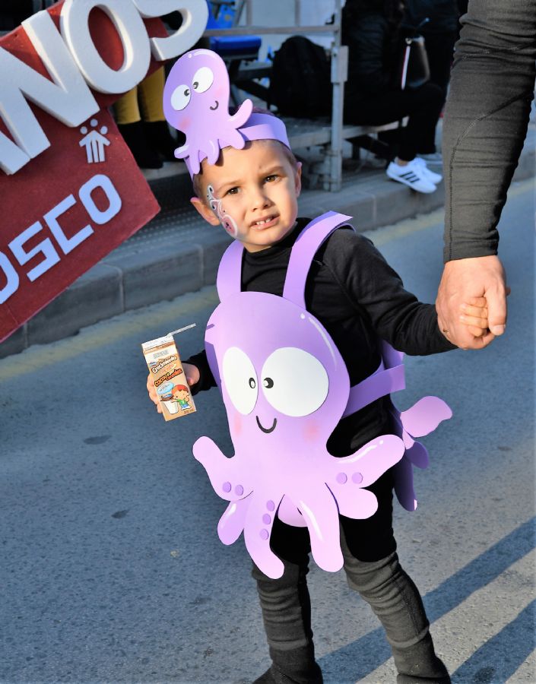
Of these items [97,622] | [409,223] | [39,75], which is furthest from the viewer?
[409,223]

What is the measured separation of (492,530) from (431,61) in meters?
5.60

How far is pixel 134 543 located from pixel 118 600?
0.29m

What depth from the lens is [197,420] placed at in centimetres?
394

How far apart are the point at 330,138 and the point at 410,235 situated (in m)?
0.91

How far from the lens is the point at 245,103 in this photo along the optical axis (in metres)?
2.06

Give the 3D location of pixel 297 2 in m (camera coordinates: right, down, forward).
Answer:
(0.20, -2.32, 6.86)

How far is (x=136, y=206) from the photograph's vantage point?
4.76 meters

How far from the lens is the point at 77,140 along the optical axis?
453 centimetres

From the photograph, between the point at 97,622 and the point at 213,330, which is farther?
the point at 97,622

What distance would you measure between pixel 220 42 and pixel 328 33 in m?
1.61

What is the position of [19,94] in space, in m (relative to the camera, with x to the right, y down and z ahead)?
(-1.03, -1.03, 4.17)

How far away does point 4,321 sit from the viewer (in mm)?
4242

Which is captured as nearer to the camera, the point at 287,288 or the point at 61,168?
the point at 287,288

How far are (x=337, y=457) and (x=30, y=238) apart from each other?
2.64 m

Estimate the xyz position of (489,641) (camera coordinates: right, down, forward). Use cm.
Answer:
(57, 78, 261)

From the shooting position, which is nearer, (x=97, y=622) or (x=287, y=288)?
(x=287, y=288)

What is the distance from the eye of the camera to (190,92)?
215cm

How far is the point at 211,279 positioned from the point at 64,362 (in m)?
1.30

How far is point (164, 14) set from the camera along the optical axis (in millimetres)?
4711

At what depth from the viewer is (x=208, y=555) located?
301cm

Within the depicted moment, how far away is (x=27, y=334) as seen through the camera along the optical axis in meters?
4.56

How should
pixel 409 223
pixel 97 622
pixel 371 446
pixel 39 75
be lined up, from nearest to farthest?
pixel 371 446
pixel 97 622
pixel 39 75
pixel 409 223
